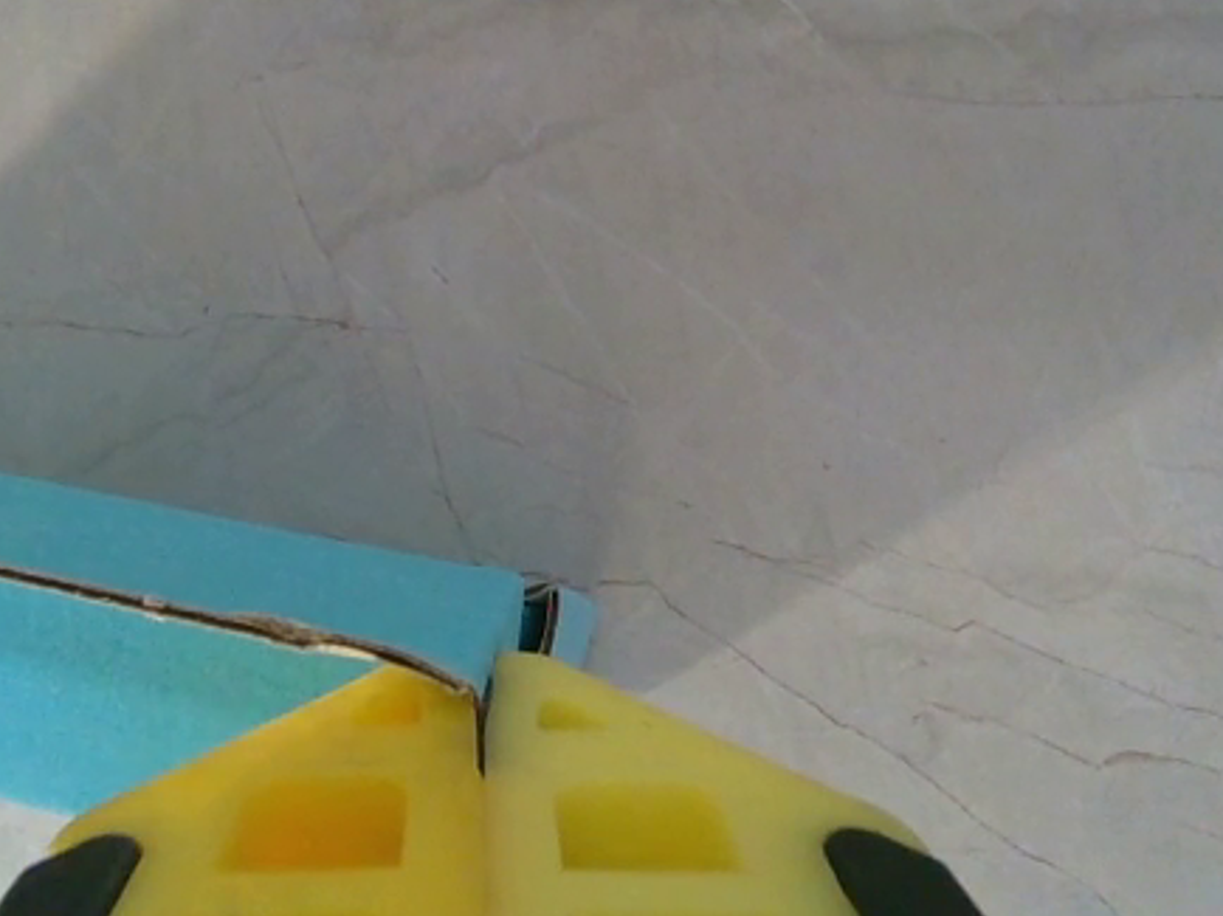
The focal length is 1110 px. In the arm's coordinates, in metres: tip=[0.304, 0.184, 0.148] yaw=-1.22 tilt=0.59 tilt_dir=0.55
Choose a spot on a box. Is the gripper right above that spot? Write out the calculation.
Box: pixel (7, 635)
Where the gripper would land: (567, 549)
Offset right in the image ~ -0.045 m
Offset up in the image ~ 0.006 m (measured in the arm's xy plane; from this camera angle, the point appears below the landing spot)
Image right, in the arm's axes = (cos(yaw), sin(yaw)) = (cos(-1.22), sin(-1.22)) = (0.344, -0.939)
Image up, in the arm's axes = (-sin(yaw), cos(yaw)) = (0.939, 0.344)
Move = offset right * image right + offset up * image up = -0.045 * (0.344, -0.939) + 0.006 * (0.939, 0.344) = (-0.010, 0.044) m
Goal = tip + move = (0.304, 0.184) + (-0.010, 0.044) = (0.294, 0.228) m
Distance to move = sqrt((-0.010)**2 + 0.044**2) = 0.045 m
Lined up (within 0.02 m)? 0.045 >= 0.02, so no
